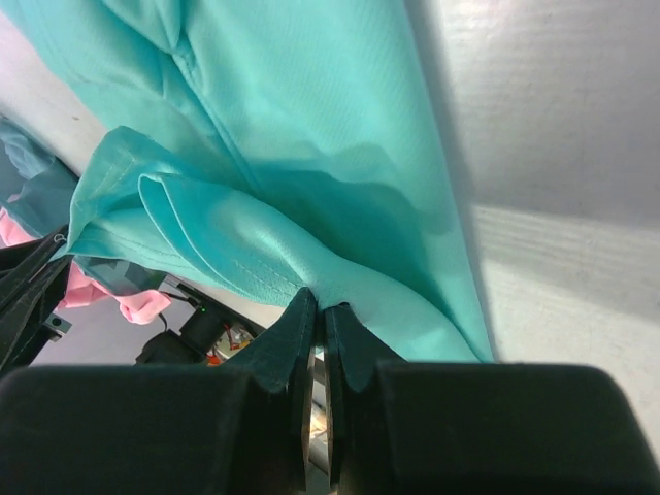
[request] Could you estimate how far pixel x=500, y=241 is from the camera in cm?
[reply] 13.8 centimetres
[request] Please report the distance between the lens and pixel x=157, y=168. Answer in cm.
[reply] 19.2 centimetres
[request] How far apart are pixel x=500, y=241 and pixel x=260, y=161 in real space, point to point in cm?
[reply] 10.2 centimetres
